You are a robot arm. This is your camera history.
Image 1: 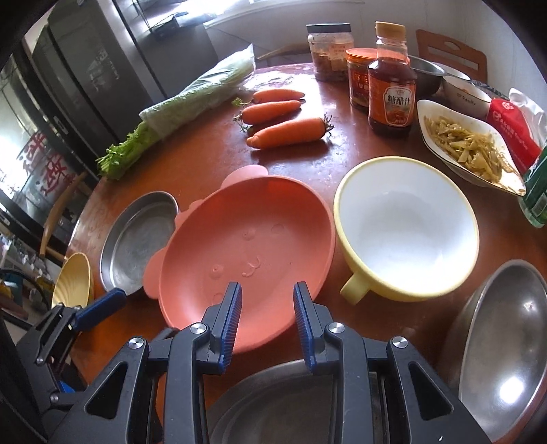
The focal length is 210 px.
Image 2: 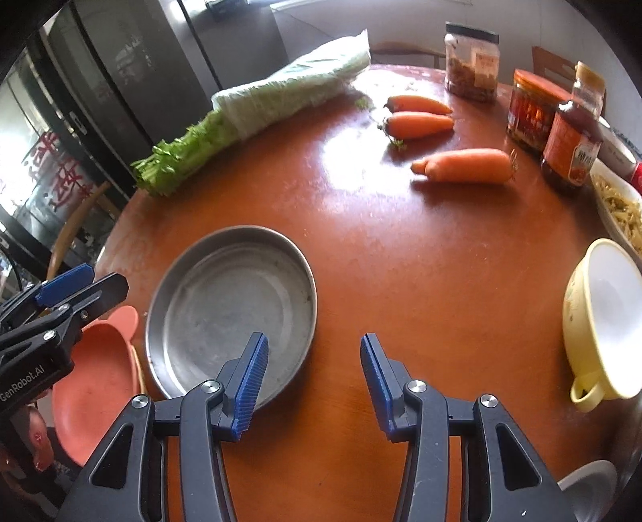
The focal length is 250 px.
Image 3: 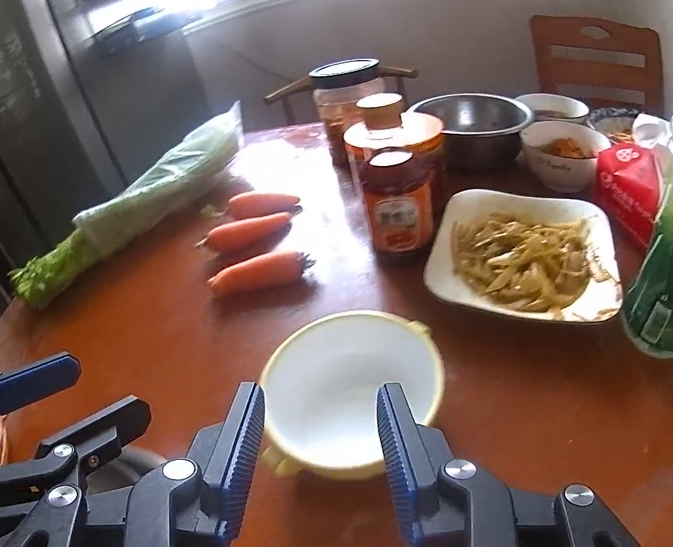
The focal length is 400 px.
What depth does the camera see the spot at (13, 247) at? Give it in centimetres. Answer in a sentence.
The estimated depth of the spot at (13, 247) from the camera is 129.6 cm.

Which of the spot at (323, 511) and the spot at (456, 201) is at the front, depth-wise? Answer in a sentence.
Between the spot at (323, 511) and the spot at (456, 201), the one closer to the camera is the spot at (323, 511).

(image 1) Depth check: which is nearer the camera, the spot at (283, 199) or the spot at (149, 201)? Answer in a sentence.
Weighing the spot at (283, 199) against the spot at (149, 201) for camera distance, the nearer is the spot at (283, 199).

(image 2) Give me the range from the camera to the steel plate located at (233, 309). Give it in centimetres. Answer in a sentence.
The steel plate located at (233, 309) is at a depth of 17.3 cm.

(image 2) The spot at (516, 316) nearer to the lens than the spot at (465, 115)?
Yes

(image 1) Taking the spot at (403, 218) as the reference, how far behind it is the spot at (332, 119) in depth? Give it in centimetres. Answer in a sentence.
Along the optical axis, the spot at (332, 119) is offset behind the spot at (403, 218) by 11.4 cm.

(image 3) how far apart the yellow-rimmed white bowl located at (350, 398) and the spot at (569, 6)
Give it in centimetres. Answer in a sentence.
A straight line from the yellow-rimmed white bowl located at (350, 398) to the spot at (569, 6) would be 138.2 cm long.

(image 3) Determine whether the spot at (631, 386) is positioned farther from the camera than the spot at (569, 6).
No

